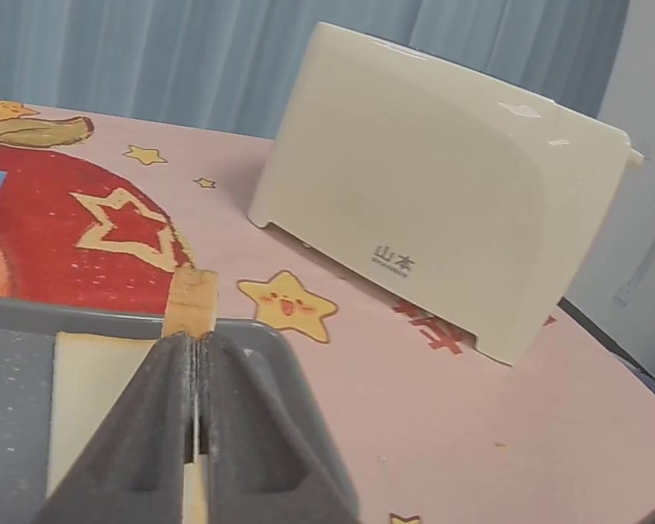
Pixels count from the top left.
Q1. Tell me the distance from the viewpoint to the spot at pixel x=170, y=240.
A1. 242 mm.

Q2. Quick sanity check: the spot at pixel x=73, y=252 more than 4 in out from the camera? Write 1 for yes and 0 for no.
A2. 1

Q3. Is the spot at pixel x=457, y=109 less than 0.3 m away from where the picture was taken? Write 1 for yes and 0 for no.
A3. 1

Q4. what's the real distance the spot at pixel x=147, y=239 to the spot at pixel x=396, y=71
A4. 188 mm.

